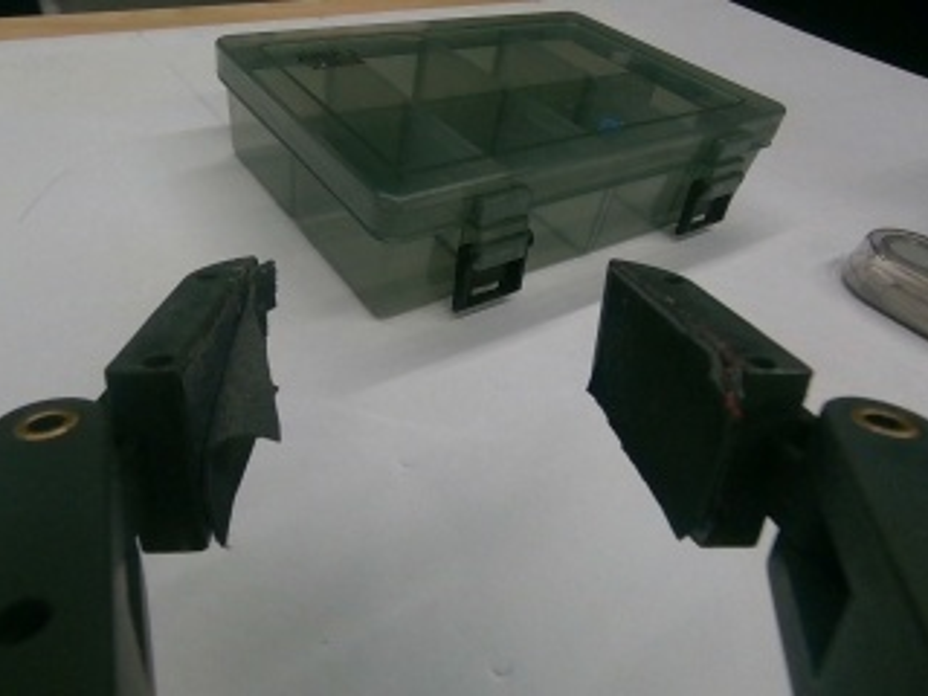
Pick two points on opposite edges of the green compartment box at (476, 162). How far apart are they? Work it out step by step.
Real span ~ 30.5 cm
Edge pixels: (258, 178), (767, 142)
Span in the image = sqrt((767 - 258)**2 + (178 - 142)**2) = 510 px
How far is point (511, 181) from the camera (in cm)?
28.9
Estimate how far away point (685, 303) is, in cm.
9.6
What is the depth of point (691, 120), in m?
0.348
